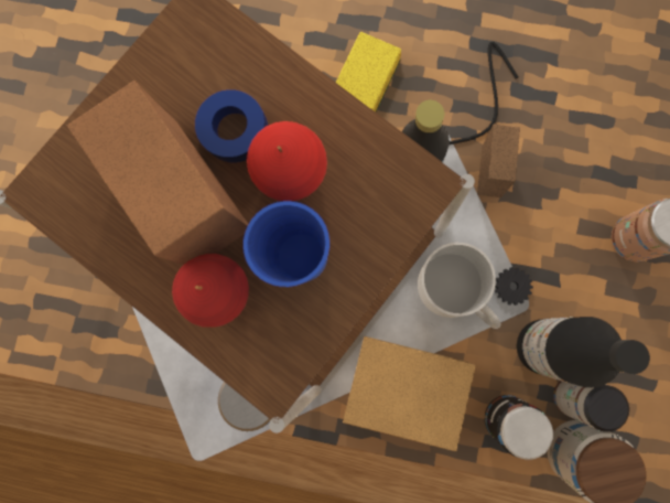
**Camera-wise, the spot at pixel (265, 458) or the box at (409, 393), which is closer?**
The box at (409, 393)

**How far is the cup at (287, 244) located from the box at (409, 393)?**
29.8 centimetres

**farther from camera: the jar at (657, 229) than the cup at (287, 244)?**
Yes

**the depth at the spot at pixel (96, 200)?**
56.5 centimetres

